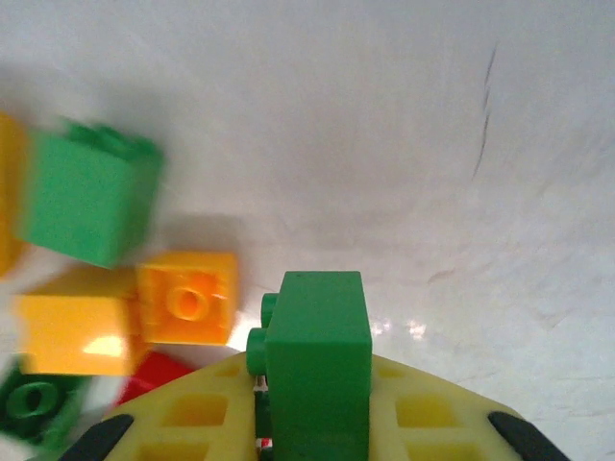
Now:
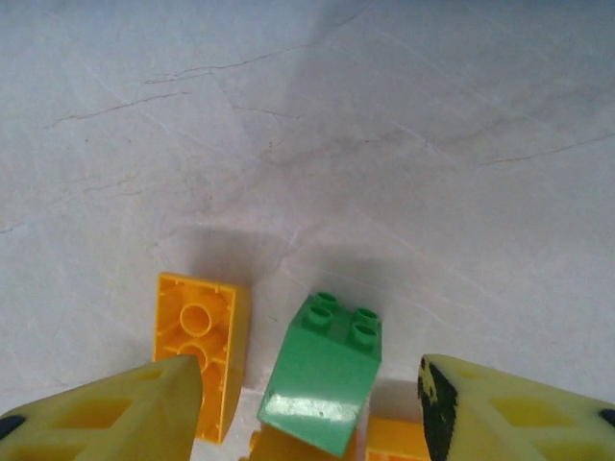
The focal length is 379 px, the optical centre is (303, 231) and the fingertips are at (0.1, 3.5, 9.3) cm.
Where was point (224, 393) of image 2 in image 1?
[5, 226]
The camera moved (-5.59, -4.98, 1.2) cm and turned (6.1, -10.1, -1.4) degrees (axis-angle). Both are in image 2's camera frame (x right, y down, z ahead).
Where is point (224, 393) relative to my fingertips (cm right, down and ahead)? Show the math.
Match in image 1: (5, 226)
Lens distortion: small
Without the rotation = (5, 226) rotated by (-6.1, 10.1, 1.4) degrees = (100, 259)
Disparity in y = 259 - 393 = -134 px
Pixels from centre = 259 - 231 = 28 px
Depth = (focal length * move down - pixels from centre * move ahead) / disparity = (379 * (-4.98) - 28 * 1.2) / (-134) = (-1887.42 - 33.6) / (-134) = -1921.02 / (-134) = 14.3 cm
Right of the camera = (x - centre x) * depth / focal length = (224 - 303) * 14.3 / 379 = -3.0 cm
Down from the camera = (y - centre y) * depth / focal length = (393 - 231) * 14.3 / 379 = 6.1 cm
Offset = (right, down, depth) - fingertips = (-3.0, 6.1, 14.3) - (0.1, 3.5, 9.3) = (-3.1, 2.6, 5.0) cm
Between the fingers? no
